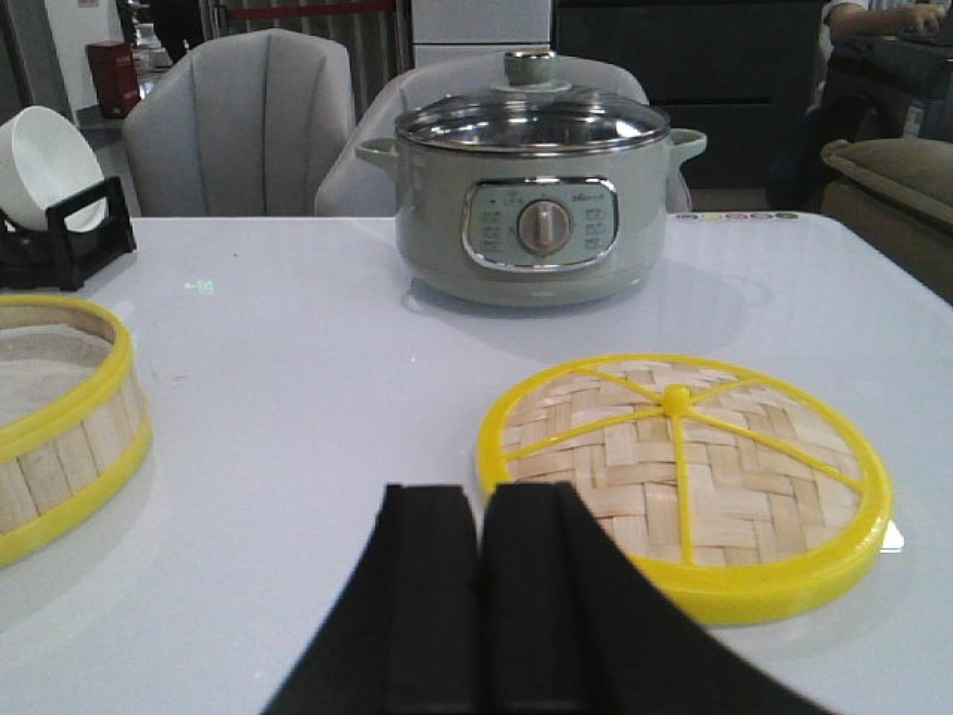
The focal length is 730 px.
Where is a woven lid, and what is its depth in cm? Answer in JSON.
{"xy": [739, 490], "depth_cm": 35.6}
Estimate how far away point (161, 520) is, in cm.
39.2
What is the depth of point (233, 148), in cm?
151.3
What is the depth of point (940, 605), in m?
0.331
